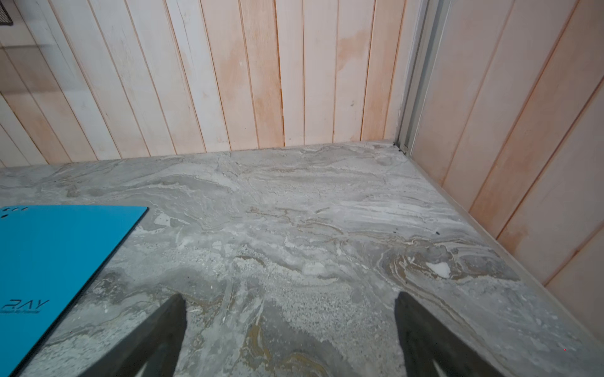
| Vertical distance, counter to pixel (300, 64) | 152 mm |
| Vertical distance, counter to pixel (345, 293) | 0 mm |
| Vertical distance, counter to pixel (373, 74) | 125 mm |
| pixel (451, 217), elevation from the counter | 0 mm |
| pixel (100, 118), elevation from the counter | 79 mm |
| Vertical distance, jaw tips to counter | 109 mm |
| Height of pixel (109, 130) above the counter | 52 mm |
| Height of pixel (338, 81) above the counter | 117 mm |
